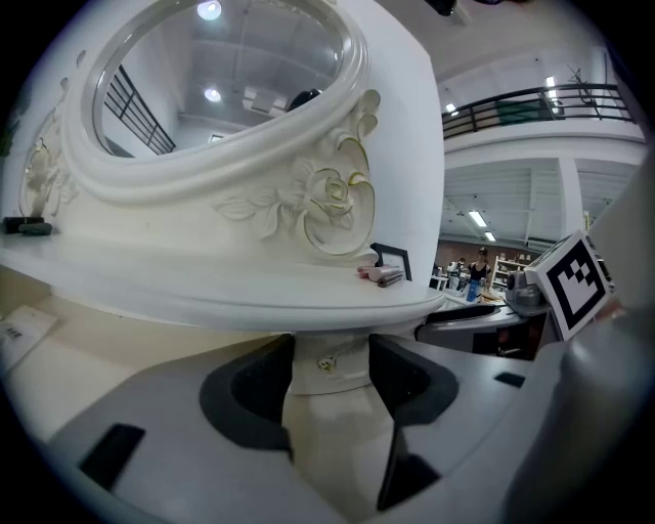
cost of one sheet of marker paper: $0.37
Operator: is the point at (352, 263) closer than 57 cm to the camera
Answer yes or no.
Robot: yes
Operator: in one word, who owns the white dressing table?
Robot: unknown
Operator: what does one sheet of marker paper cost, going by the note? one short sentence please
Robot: one sheet costs $0.37.
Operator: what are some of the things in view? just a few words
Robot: mirror, white vanity, gripper, railing, person
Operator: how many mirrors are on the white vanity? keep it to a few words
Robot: just one
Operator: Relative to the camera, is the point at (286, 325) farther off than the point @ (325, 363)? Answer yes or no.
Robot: no
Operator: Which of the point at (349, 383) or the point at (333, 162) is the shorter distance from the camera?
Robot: point at (349, 383)
